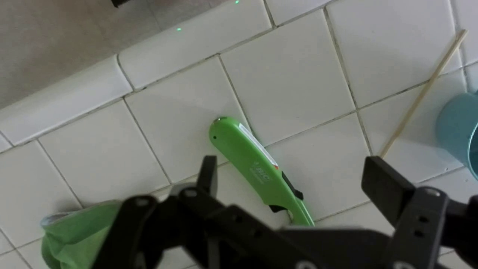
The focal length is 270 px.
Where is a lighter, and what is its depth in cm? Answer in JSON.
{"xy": [246, 160], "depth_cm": 28.4}
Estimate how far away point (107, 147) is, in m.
0.308
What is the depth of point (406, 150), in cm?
31.0
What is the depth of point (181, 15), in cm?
116.5
